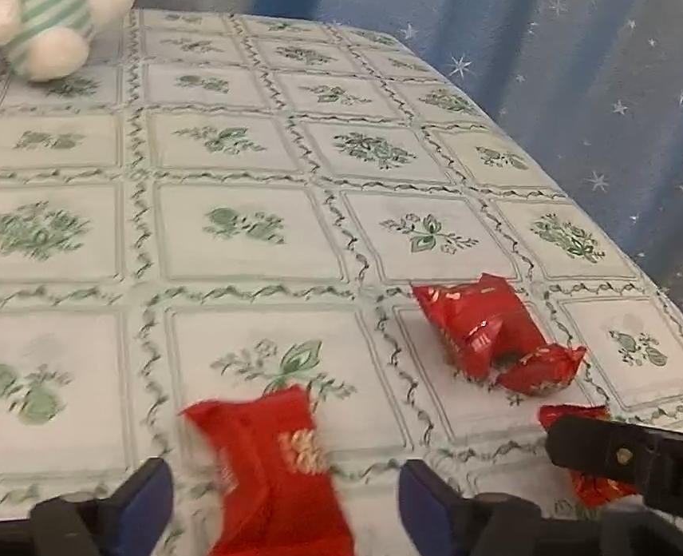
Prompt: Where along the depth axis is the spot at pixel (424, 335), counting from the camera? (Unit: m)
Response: It's about 0.260 m away.

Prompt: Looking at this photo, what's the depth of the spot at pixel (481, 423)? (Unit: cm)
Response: About 23.1 cm.

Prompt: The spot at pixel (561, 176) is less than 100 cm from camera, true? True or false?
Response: True

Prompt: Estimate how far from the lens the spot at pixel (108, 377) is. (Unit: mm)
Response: The depth is 200 mm.

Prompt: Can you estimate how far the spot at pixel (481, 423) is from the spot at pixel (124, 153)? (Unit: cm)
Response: About 23.0 cm.

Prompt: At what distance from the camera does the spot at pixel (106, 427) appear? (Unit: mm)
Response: 185 mm or so.

